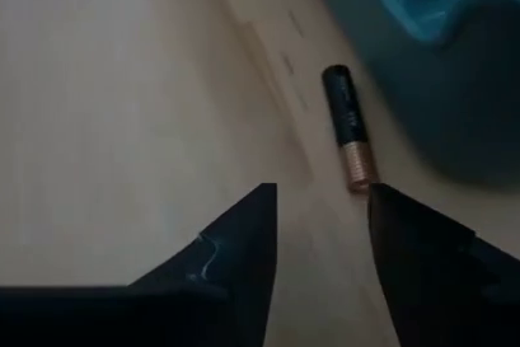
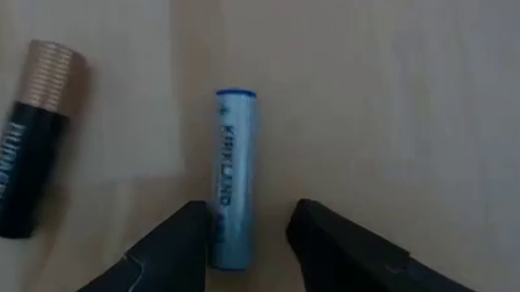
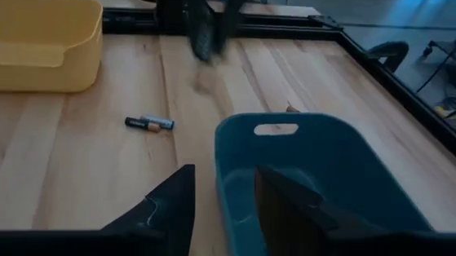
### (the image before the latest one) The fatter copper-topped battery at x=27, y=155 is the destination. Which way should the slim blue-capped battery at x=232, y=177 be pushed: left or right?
Left.

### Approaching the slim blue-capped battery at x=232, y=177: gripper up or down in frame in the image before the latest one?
Up.

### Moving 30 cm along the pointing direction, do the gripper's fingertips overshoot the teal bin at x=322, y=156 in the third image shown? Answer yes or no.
Yes.

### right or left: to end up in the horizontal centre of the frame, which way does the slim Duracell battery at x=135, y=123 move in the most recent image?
Right.

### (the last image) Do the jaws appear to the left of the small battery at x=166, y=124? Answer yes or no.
No.

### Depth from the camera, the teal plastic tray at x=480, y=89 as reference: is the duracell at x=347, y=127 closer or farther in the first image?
Farther.

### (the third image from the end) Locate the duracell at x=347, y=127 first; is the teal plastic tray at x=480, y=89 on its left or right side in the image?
Right.

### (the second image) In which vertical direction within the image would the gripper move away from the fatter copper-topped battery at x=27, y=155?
Down.

